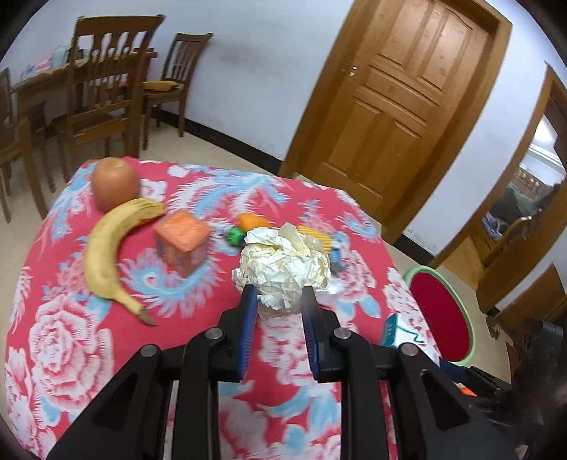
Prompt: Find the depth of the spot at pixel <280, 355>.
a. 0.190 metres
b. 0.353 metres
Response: a

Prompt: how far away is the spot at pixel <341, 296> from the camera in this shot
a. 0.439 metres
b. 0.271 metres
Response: b

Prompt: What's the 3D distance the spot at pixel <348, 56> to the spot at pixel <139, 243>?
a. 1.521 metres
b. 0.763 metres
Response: a

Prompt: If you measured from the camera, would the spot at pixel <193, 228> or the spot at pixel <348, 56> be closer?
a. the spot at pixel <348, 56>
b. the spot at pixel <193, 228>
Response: b

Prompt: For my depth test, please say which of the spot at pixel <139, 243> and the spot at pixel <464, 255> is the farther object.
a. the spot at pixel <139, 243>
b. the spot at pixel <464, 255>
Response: b

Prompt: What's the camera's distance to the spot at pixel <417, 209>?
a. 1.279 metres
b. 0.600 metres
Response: a

